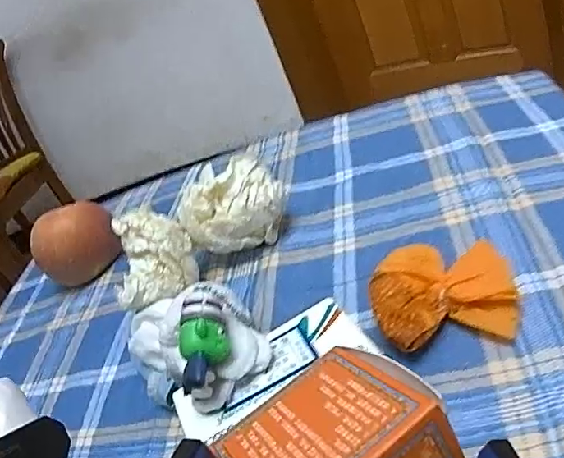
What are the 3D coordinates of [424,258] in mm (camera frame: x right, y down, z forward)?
(66, 13, 227)

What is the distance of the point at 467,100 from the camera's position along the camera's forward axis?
39.7 cm

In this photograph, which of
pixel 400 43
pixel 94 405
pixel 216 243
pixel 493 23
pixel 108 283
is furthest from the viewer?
pixel 400 43

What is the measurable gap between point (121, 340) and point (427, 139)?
25.9 centimetres

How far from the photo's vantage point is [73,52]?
1.641 m

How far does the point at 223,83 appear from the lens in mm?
1646

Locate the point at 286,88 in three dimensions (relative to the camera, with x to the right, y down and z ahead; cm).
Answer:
(0.8, -46.6, 162.0)

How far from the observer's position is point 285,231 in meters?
0.332

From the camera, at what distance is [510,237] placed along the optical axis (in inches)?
9.60

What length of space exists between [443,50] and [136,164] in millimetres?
1196

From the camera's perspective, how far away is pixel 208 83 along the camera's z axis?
5.424 feet

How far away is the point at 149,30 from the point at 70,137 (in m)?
0.560

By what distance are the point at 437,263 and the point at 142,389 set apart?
0.171 meters

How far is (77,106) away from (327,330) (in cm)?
182.2

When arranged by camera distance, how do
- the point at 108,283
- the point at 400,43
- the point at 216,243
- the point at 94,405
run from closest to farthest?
the point at 94,405 < the point at 216,243 < the point at 108,283 < the point at 400,43

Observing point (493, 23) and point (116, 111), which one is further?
point (116, 111)

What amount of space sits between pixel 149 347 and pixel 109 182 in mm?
1850

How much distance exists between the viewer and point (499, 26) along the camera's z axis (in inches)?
60.21

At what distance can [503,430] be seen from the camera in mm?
162

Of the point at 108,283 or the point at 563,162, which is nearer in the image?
the point at 563,162

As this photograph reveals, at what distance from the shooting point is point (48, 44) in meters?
1.629

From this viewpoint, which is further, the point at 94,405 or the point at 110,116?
the point at 110,116

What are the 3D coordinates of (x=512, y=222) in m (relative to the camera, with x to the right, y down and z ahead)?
(0.123, -0.007, 0.253)
